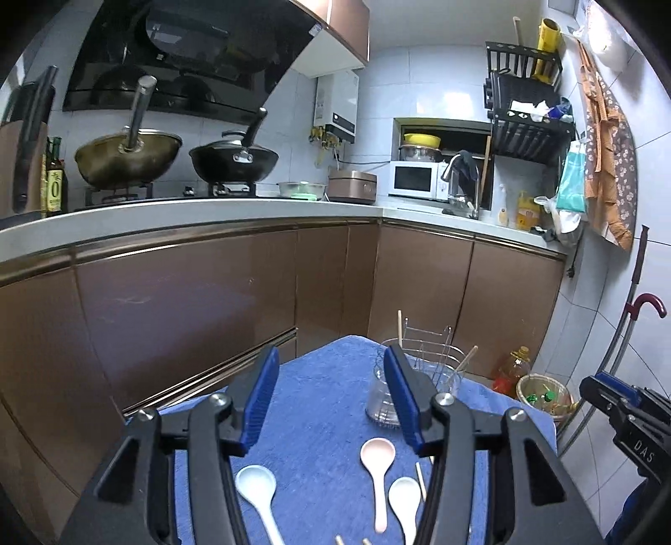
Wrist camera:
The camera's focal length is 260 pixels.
Question: Find the real distance, not the image one, between point (176, 201) and the pink spoon @ (379, 473). In mm, please. Reply in plain English.
Answer: The pink spoon @ (379, 473) lies at a distance from point (176, 201) of about 548 millimetres.

Question: Please report the distance between the lens and point (515, 301). In mm, please. Reply in plain English.
Answer: The depth of point (515, 301) is 921 millimetres.

Question: i need the depth for point (461, 343)
In mm, please. Reply in plain English.
Answer: From the look of it, point (461, 343) is 1101 millimetres from the camera.

